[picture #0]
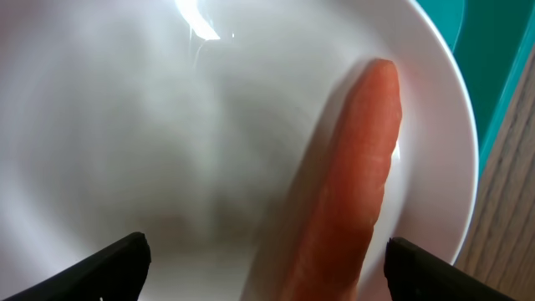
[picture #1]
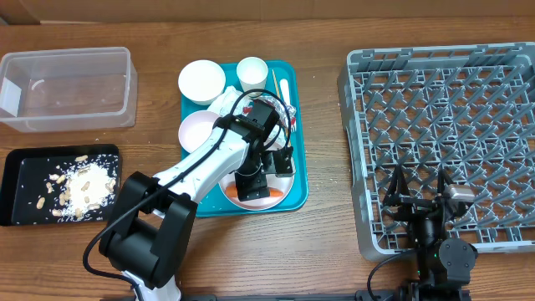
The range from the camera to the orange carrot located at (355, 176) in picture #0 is 9.1 centimeters.
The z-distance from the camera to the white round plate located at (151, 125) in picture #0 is 10.0 centimeters.
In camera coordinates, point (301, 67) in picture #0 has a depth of 9.5 centimeters.
